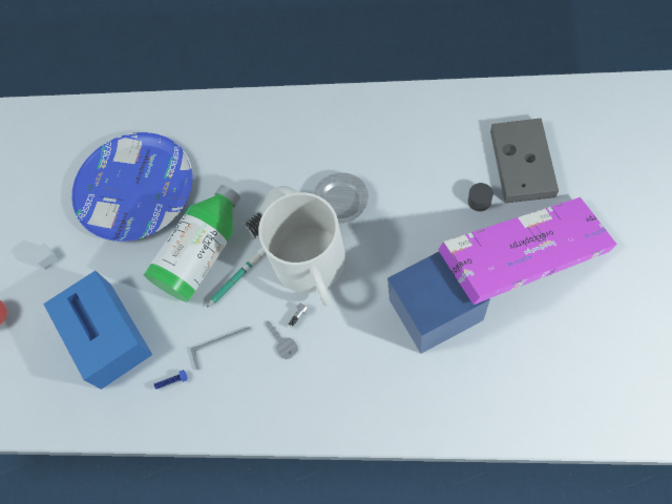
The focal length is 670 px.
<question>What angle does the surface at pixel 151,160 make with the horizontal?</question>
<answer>Approximately 0 deg.</answer>
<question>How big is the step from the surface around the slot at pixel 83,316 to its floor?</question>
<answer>Approximately 1.3cm.</answer>
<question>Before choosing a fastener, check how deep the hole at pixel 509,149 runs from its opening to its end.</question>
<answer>Approximately 0.8cm.</answer>
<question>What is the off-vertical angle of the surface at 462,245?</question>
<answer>Approximately 67 deg.</answer>
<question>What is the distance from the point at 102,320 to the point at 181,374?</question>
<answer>Approximately 11.0cm.</answer>
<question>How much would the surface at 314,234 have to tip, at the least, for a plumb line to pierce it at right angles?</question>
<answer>Approximately 0 deg.</answer>
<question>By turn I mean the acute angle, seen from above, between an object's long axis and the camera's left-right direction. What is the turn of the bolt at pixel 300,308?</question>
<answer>Approximately 54 deg.</answer>
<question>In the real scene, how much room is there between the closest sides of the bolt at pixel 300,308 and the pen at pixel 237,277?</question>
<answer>Approximately 8.0cm.</answer>
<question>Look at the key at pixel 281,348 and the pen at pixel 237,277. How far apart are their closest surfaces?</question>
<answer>Approximately 6.4cm.</answer>
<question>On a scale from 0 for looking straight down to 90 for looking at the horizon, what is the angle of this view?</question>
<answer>Approximately 24 deg.</answer>
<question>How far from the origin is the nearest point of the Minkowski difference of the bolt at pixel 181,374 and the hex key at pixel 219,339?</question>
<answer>Approximately 1.3cm.</answer>
